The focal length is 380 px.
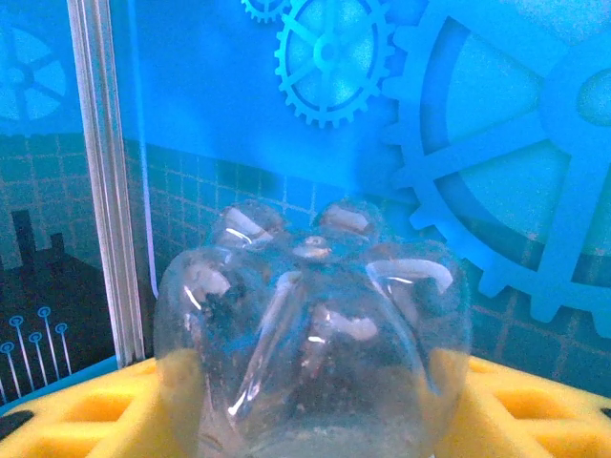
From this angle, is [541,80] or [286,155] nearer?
[541,80]

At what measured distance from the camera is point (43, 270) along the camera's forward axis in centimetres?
57.7

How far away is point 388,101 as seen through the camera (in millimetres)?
294

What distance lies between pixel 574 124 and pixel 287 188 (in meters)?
0.242

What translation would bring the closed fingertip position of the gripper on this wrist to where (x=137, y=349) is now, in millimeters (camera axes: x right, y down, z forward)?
(-325, 189, 618)

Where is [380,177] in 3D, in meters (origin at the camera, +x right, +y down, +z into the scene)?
(0.061, -0.046, 0.312)

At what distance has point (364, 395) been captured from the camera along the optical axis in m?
0.063

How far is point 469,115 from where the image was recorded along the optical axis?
0.258 meters

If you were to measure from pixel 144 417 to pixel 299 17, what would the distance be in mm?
348

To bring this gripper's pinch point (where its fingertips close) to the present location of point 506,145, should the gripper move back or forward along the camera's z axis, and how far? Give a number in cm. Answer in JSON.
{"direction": "forward", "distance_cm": 15.4}

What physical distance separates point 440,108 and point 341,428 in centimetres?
25.7

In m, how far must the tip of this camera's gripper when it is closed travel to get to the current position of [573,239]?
0.220

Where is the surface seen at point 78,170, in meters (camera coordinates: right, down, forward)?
(-0.355, -0.097, 0.577)

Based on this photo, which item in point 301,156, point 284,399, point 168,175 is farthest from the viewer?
point 168,175

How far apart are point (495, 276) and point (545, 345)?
0.057 m

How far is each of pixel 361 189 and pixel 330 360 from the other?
0.275 m

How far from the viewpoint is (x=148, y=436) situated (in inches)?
2.55

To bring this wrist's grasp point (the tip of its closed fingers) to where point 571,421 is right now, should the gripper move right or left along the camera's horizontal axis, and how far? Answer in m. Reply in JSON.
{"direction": "right", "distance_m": 0.041}

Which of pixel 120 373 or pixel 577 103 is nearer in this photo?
pixel 120 373

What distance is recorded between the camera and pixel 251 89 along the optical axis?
386 millimetres

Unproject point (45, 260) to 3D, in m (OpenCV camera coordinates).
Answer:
(-0.407, 0.042, 0.575)

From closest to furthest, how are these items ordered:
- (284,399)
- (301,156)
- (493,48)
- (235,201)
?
(284,399) → (493,48) → (301,156) → (235,201)

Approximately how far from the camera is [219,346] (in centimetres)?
6.4

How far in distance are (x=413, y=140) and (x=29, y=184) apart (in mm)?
542

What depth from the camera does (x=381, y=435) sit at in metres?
0.064

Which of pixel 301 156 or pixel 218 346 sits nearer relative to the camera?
pixel 218 346

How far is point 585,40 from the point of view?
21.0 cm
